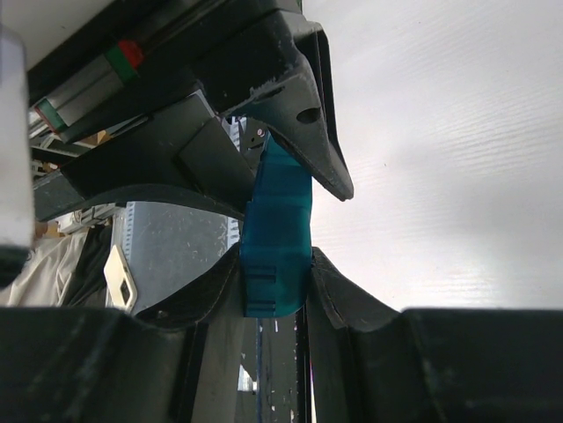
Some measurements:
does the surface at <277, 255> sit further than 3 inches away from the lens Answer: yes
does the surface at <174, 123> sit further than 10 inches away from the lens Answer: no
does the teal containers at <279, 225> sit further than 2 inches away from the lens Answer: yes
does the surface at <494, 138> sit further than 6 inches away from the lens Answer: yes
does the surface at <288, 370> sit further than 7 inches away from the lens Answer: yes
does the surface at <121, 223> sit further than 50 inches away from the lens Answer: no
